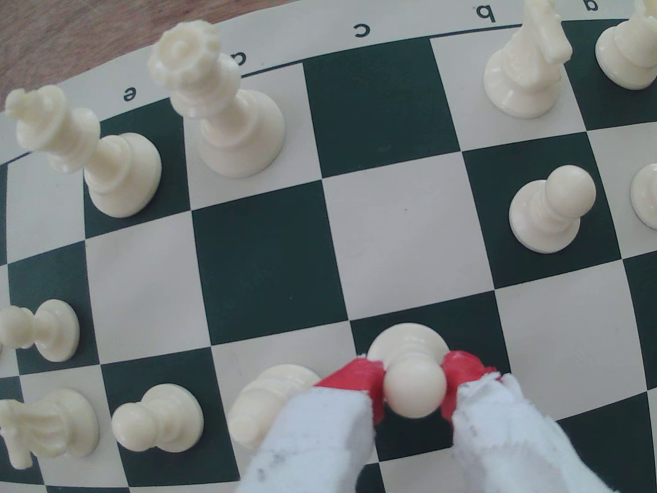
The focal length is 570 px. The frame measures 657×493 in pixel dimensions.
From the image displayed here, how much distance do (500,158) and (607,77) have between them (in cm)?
4.5

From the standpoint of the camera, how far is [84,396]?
0.478 feet

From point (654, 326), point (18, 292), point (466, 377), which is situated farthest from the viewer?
point (18, 292)

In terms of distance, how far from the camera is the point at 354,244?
0.143m

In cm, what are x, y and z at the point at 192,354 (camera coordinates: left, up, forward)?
(3.7, -2.9, 14.4)

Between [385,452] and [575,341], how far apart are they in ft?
0.184

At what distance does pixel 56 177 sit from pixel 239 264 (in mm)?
73

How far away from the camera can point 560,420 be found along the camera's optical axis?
5.04 inches

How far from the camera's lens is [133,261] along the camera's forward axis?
0.493ft

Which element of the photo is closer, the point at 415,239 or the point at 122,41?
the point at 415,239

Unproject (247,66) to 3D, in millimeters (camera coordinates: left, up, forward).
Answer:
(25, 53, 156)

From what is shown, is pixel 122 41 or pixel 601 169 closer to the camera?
pixel 601 169

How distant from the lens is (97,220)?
0.154 m

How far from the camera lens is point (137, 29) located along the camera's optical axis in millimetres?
166

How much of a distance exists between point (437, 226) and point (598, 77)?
68 mm

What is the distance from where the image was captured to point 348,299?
0.141 metres

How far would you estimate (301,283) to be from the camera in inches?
5.63

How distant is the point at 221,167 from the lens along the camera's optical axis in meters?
0.147

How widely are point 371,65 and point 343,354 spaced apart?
7.9 centimetres

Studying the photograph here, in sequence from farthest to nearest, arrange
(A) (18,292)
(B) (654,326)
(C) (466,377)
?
1. (A) (18,292)
2. (B) (654,326)
3. (C) (466,377)

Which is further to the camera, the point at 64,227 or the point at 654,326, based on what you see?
the point at 64,227

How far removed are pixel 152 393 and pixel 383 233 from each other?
74 millimetres

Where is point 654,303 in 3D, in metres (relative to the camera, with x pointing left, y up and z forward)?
(-0.087, -0.015, 0.130)
